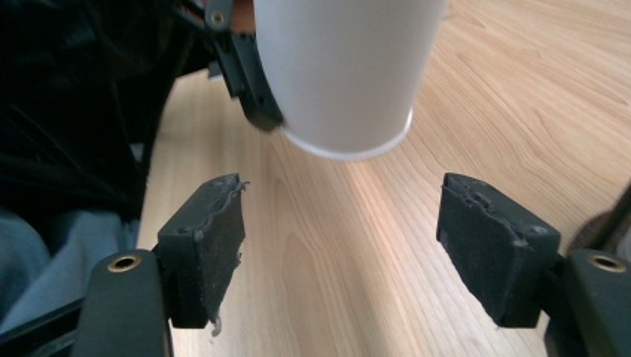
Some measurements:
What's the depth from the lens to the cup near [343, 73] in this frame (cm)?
10.4 cm
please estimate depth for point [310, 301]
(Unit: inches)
8.0 in
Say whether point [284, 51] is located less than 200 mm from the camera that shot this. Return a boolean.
True
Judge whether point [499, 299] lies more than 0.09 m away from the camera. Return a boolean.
False
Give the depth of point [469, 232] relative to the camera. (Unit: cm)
8.2 cm
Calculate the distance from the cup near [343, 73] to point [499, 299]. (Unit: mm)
76 mm
